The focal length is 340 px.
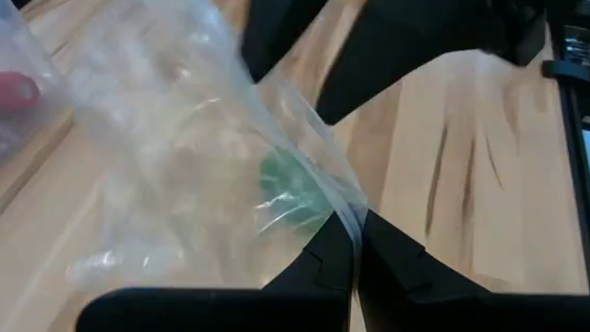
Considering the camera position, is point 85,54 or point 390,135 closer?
point 390,135

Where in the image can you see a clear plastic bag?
(173, 161)

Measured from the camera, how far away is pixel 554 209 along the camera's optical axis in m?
0.32

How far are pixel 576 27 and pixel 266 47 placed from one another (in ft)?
1.82

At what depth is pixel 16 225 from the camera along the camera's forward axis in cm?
32.5

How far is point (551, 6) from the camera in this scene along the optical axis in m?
0.45

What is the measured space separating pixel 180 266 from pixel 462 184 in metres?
0.28

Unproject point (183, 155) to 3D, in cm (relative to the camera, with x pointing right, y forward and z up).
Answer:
(-11.6, 36.1, 1.1)

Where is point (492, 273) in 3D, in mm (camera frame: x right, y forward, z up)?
(173, 288, -95)

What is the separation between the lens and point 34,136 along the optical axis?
377 millimetres

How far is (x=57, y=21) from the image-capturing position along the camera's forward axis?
48.2cm

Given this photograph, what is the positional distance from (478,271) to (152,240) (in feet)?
0.96

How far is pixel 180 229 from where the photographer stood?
0.32 metres

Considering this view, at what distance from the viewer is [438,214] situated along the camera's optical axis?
31.9cm

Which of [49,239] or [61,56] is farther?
[61,56]

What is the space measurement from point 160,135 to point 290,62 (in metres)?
0.18

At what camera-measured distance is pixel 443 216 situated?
12.50 inches
